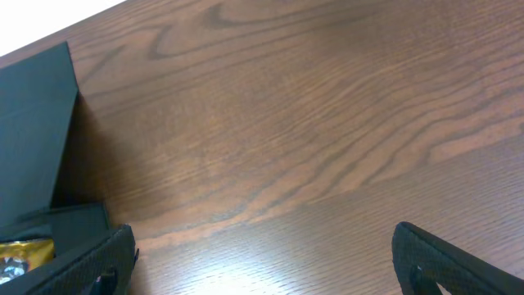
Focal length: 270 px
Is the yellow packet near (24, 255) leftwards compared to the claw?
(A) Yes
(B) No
A
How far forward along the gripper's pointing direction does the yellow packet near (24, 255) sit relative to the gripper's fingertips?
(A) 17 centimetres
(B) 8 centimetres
A
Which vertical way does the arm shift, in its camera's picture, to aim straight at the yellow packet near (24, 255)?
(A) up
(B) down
B
